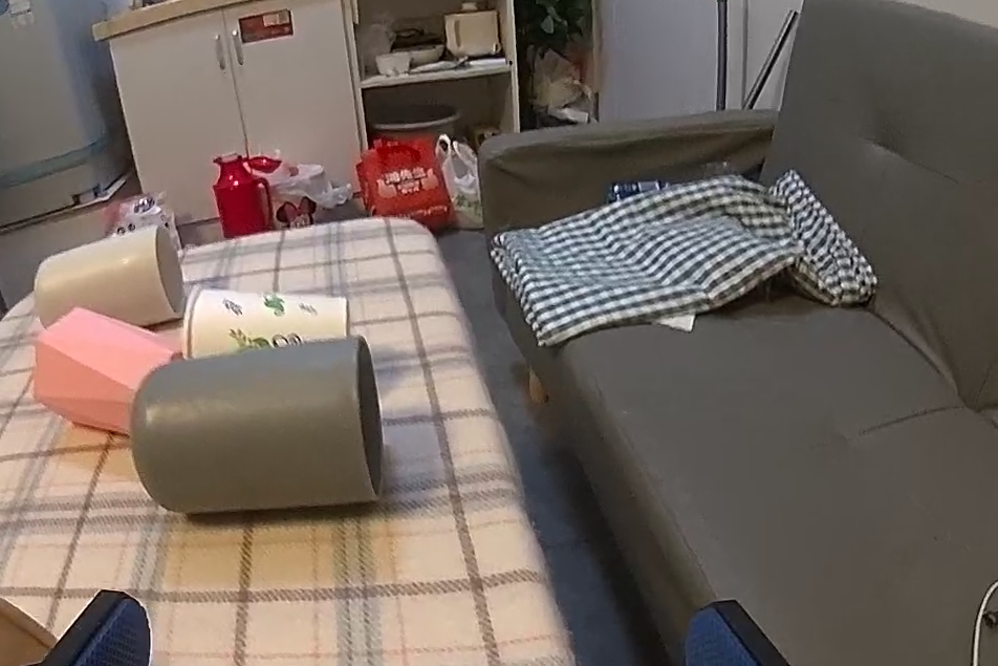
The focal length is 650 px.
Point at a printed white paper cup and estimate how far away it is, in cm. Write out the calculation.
Location: (225, 321)
Opposite edges: (185, 323), (349, 323)
Apparent size = 349 - 185 = 164 px
True size ~ 8.3 cm
Depth = focal length * true size / apparent size = 650 * 8.3 / 164 = 32.9 cm
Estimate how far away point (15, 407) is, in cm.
37.7
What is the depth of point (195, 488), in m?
0.260
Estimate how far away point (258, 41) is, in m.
1.564
